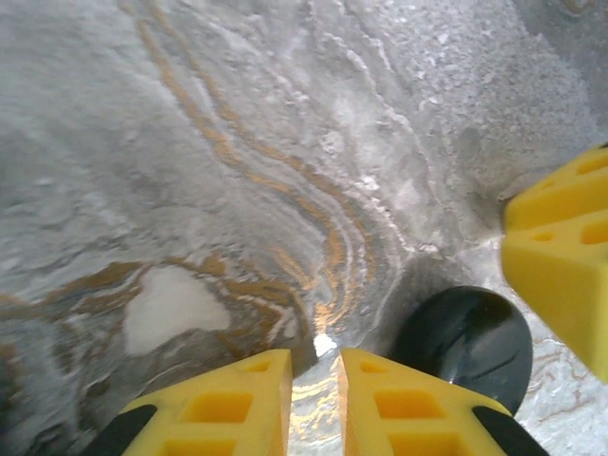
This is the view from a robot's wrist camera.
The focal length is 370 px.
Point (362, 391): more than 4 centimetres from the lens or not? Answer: Yep
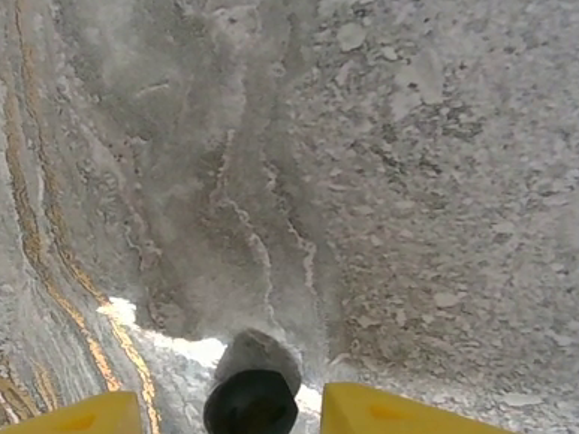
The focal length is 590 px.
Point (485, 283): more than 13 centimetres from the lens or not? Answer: Nope
